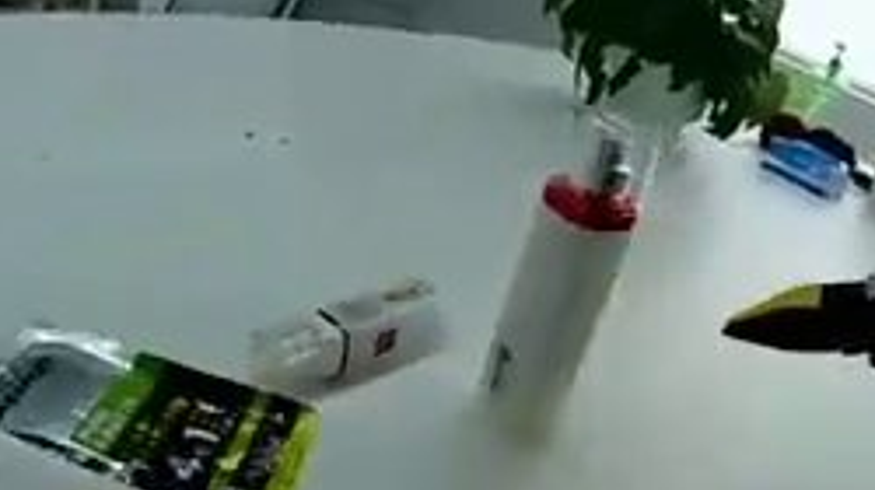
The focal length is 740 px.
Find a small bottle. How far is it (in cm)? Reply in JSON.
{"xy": [586, 218], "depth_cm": 32.8}
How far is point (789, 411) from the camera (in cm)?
47.1
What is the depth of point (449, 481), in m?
0.34
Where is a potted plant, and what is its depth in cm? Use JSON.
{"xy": [670, 43], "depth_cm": 94.8}
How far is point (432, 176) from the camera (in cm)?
69.9
